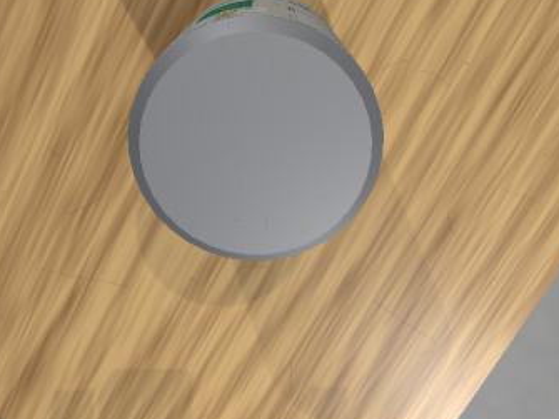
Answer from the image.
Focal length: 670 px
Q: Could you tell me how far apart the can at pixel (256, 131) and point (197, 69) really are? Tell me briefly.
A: ~2.4 centimeters
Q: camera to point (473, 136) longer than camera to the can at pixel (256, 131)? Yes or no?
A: Yes.
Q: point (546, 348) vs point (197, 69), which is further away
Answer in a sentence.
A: Point (546, 348) is the more distant one.
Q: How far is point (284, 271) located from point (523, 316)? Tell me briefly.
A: Best guess: 12.0 centimeters.
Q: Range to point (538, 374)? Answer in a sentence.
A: It's 35.2 centimeters away.
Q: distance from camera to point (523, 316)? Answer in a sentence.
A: The depth is 33.8 centimeters.
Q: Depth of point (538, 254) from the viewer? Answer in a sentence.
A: That's 32.6 centimeters.
